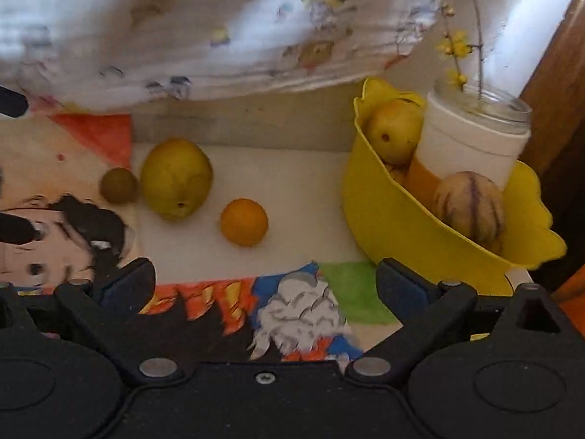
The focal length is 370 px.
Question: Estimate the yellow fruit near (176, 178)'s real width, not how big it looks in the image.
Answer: roughly 0.053 m

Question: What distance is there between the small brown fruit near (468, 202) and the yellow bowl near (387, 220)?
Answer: About 0.063 m apart.

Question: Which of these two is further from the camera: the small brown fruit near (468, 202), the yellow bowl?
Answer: The yellow bowl is further away.

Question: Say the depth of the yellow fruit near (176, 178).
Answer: 0.234 m, roughly.

